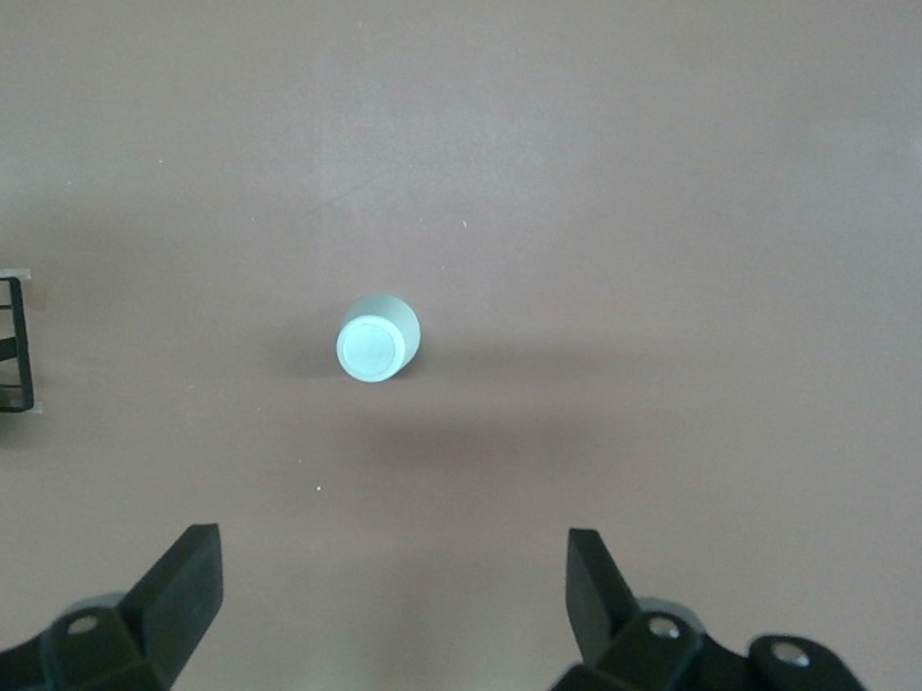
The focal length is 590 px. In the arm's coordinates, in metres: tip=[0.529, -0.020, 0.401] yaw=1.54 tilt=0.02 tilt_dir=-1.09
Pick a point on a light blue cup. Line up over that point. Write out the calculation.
Light blue cup: pixel (380, 334)
Where the gripper would land: (431, 338)
Gap right in the image ~ -0.040 m
Gap up in the image ~ 0.016 m
Image right, in the arm's axes = (cos(yaw), sin(yaw)) = (cos(1.54), sin(1.54)) = (0.031, 1.000)
Image up, in the arm's axes = (-sin(yaw), cos(yaw)) = (-1.000, 0.031)
Move = gap right * image right + gap up * image up = -0.040 * (0.031, 1.000) + 0.016 * (-1.000, 0.031) = (-0.017, -0.040) m
Goal = tip + move = (0.529, -0.020) + (-0.017, -0.040) = (0.512, -0.060) m
Distance to move = sqrt((-0.017)**2 + (-0.040)**2) = 0.043 m
Lined up already (within 0.02 m)? 0.043 >= 0.02, so no
